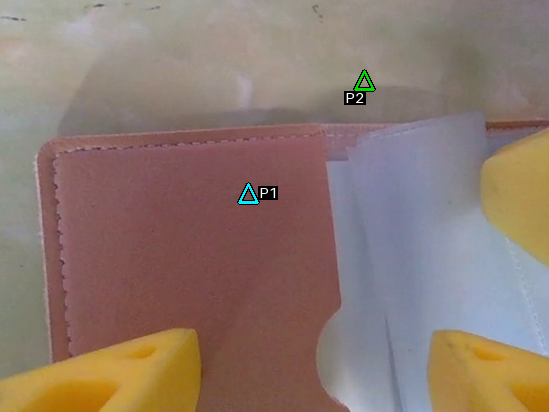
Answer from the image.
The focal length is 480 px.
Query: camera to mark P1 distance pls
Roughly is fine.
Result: Approximately 0.11 m.
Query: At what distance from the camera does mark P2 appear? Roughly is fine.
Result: Approximately 0.12 m.
